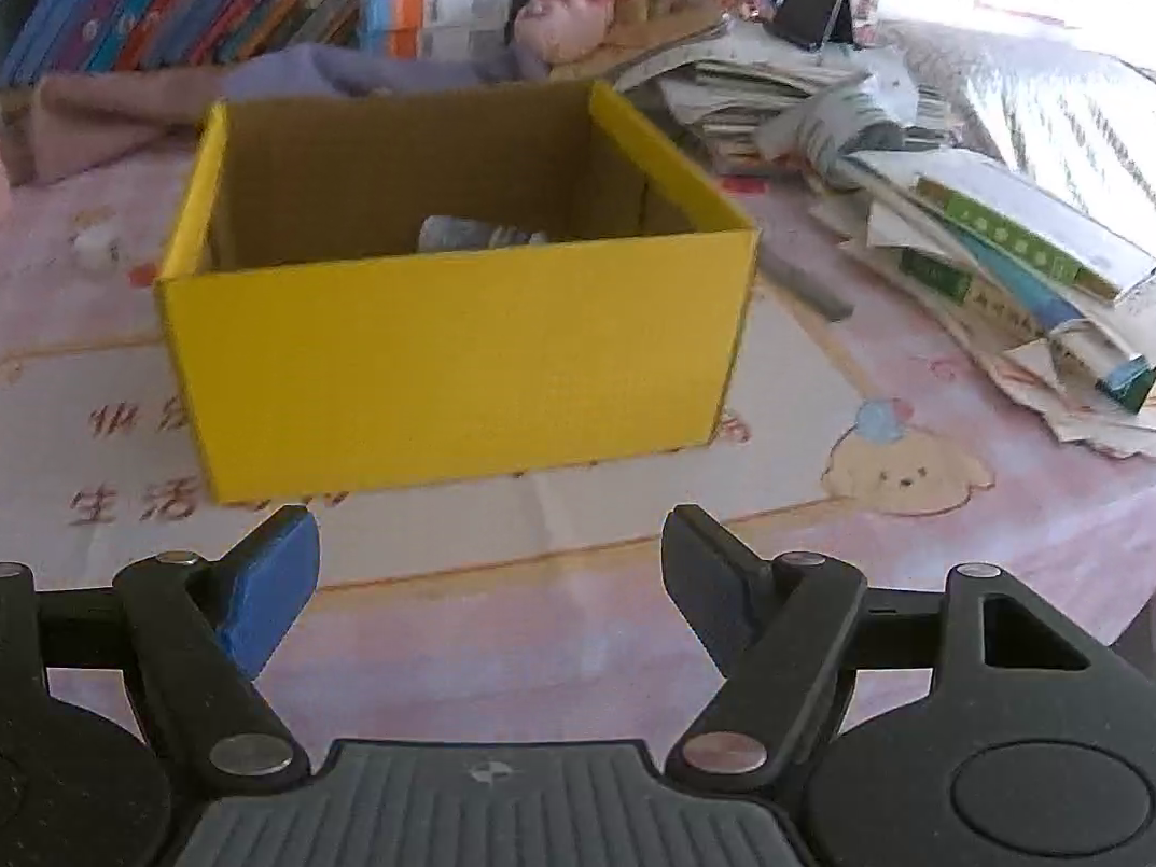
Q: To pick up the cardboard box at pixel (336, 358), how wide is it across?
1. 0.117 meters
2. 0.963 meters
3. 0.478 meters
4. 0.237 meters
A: 4. 0.237 meters
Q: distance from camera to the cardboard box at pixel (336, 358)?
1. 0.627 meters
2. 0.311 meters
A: 2. 0.311 meters
